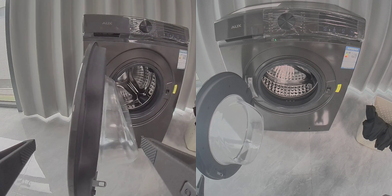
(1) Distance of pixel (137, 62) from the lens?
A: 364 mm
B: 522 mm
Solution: B: 522 mm
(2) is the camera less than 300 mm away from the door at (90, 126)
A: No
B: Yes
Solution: B: Yes
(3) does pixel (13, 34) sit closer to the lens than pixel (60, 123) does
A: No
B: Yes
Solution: B: Yes
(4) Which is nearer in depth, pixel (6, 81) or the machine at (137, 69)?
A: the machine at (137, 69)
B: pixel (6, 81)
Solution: A: the machine at (137, 69)
